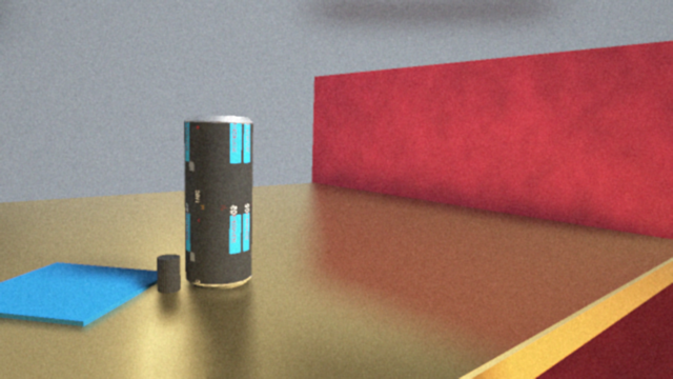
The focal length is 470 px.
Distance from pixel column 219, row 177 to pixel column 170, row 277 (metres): 0.084
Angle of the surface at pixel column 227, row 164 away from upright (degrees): 0
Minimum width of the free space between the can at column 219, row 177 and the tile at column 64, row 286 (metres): 0.017
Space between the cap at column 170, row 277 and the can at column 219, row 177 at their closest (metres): 0.006
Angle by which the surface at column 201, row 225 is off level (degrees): 90
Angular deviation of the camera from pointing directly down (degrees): 83
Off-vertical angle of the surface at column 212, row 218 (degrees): 0
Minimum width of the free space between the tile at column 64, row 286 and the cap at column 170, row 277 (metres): 0.008
